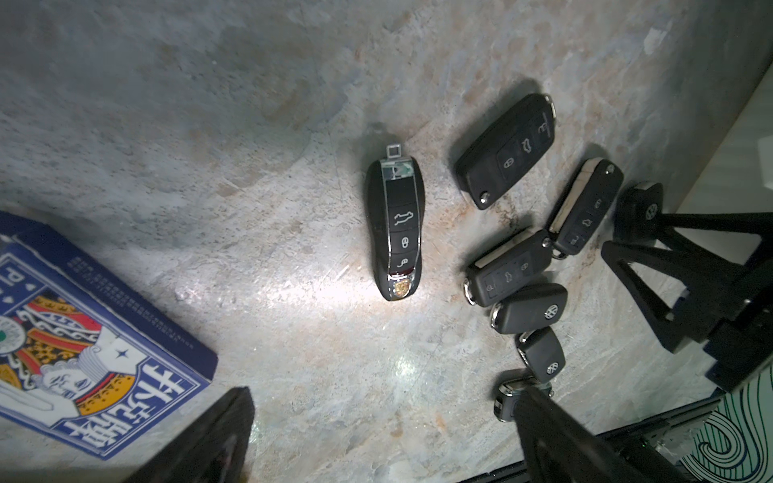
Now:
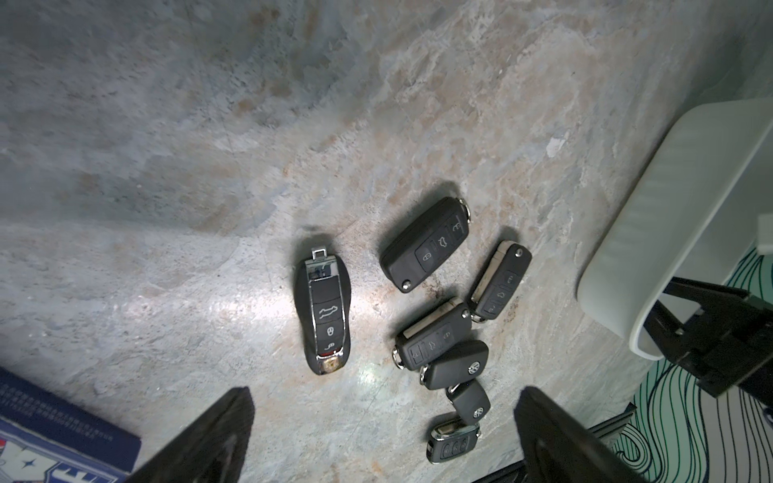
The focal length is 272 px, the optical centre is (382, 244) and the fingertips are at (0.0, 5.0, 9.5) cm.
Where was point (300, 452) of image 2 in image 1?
[365, 393]
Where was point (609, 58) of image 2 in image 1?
out of view
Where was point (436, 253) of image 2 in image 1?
[519, 159]
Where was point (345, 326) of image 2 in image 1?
[418, 242]
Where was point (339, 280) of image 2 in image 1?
[415, 183]
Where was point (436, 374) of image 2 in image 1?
[510, 315]
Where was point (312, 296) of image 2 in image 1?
[387, 197]
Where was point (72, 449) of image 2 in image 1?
[160, 346]
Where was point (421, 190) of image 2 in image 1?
[499, 89]
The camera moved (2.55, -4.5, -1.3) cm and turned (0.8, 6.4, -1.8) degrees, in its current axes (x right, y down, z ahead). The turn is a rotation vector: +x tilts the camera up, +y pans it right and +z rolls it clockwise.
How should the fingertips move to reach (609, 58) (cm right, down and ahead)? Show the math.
Same point in image 1: out of view, so can't triangulate
Depth by eye ≈ 19.9 cm
Right of the camera ≈ 16.7 cm
Down from the camera ≈ -12.9 cm
Offset = (right, down, depth) - fingertips = (16.7, -12.9, 19.9) - (0.0, 5.0, 9.5) = (16.7, -17.9, 10.4) cm
Between the fingers? no
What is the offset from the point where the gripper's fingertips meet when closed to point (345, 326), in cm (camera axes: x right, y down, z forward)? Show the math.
Same point in image 1: (418, 242)
Lens distortion: small
Without the rotation = (418, 242) rotated by (-0.8, -6.4, 1.8) degrees = (387, 246)
Shift in y = 246 - 326 = -80 px
Pixels from centre = 246 - 244 = 2 px
Depth = (focal length × move down - pixels from centre × move ahead) / shift = (272 × (-4.5) - 2 × (-1.3)) / (-80) = (-1224 - (-2.6)) / (-80) = -1221.4 / (-80) = 15.3 cm
Right of the camera ≈ -2.1 cm
Down from the camera ≈ 4.3 cm
Offset = (right, down, depth) - fingertips = (-2.1, 4.3, 15.3) - (0.0, 5.0, 9.5) = (-2.1, -0.7, 5.8) cm
Between the fingers? no
